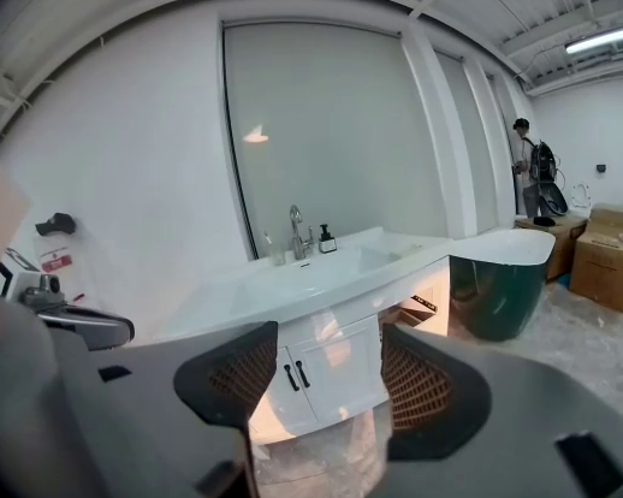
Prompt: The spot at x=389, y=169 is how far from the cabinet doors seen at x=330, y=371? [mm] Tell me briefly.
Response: My estimate is 1267 millimeters.

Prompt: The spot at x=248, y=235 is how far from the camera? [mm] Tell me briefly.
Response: I'd estimate 1039 millimeters.

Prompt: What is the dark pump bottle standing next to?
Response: The faucet on the sink.

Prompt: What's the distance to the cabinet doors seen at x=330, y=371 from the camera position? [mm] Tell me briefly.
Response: I'd say 542 millimeters.

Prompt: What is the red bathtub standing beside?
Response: The tub is dark green, not red; it's beside the white vanity.

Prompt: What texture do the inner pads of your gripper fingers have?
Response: They have a brownish grid-like, ribbed texture.

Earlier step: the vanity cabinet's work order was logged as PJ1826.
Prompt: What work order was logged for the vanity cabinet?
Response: The vanity cabinet's work order was logged as PJ1826.

